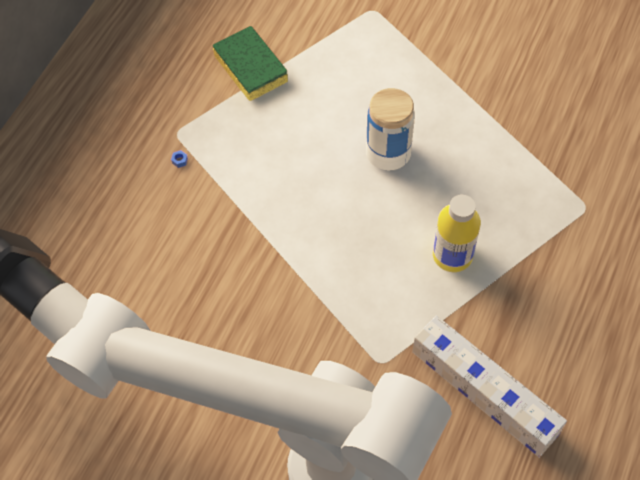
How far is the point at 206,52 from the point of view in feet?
4.955

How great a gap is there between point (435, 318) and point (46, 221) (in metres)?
0.523

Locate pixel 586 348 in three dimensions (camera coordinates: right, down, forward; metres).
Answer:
(0.323, 0.131, 1.277)

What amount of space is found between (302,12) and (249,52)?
0.123 metres

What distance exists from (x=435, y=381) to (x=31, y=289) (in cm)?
48.3

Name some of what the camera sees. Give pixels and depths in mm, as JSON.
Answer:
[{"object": "sponge", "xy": [250, 63], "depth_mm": 1466}, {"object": "bottle", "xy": [456, 234], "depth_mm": 1253}]

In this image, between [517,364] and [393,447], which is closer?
[393,447]

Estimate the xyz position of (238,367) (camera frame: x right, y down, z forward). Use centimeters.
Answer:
(-7.9, 12.3, 101.7)

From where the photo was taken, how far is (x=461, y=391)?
124.7cm

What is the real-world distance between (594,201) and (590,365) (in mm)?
233

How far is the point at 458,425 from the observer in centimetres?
123.2

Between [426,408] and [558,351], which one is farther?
[558,351]

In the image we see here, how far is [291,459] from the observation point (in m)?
1.179

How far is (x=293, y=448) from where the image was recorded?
105.0cm

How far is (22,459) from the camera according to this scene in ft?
4.000

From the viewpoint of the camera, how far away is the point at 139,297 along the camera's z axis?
1.320 meters

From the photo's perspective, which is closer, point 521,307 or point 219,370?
point 219,370

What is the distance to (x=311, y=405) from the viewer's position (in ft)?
3.214
